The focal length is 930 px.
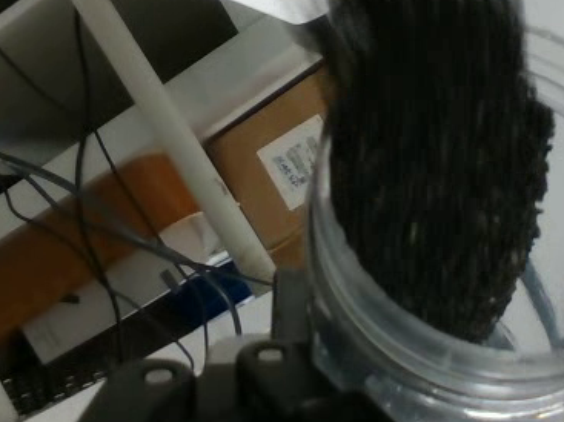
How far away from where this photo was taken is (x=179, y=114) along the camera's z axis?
1091 mm

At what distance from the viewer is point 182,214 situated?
116.1 centimetres

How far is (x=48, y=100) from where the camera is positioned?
1.430 meters

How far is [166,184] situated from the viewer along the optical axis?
3.823 feet

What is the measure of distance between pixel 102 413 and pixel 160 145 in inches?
40.85

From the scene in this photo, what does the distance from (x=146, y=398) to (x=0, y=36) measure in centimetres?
116.4

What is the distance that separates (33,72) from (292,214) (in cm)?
43.0

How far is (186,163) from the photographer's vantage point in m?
1.054

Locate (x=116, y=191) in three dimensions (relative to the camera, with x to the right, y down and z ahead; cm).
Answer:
(-20.9, -2.5, 117.6)

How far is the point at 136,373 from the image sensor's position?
0.459 feet

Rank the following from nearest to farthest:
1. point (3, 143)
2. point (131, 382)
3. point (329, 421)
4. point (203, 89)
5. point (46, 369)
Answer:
point (329, 421)
point (131, 382)
point (203, 89)
point (46, 369)
point (3, 143)

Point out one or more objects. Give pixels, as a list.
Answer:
- grains (435, 183)

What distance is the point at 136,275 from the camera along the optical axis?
1.187 meters

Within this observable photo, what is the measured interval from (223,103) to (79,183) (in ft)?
0.676

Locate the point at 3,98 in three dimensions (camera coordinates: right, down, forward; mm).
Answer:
(-406, -164, 1373)

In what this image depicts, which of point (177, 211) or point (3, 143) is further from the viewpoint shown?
point (3, 143)

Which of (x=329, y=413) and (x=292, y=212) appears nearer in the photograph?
(x=329, y=413)

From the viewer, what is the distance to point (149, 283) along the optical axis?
1.182 meters
